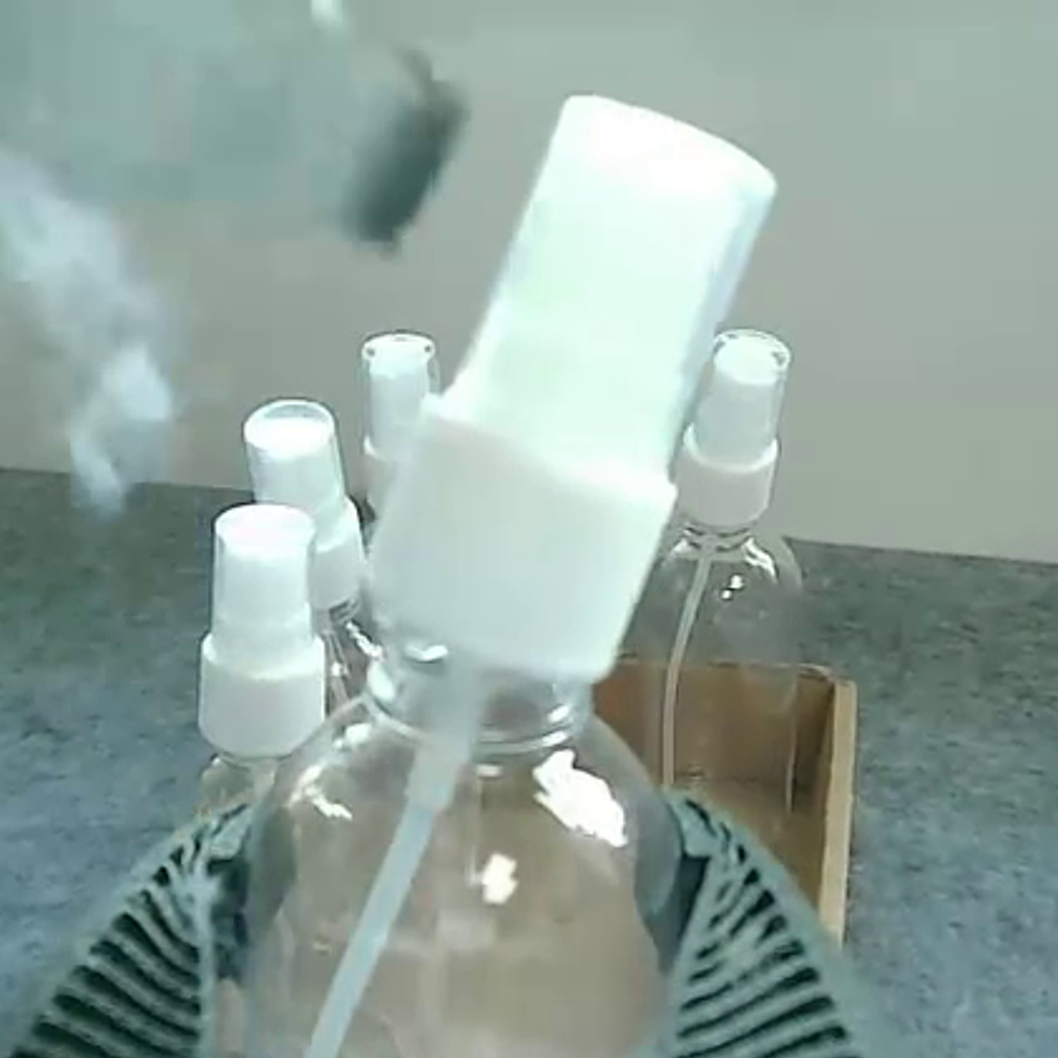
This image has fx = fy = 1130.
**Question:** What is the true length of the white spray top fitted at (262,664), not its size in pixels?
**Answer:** It comes to about 2 inches.

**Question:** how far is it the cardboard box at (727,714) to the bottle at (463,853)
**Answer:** About 9 inches apart.

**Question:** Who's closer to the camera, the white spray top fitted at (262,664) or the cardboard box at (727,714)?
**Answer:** The white spray top fitted is closer.

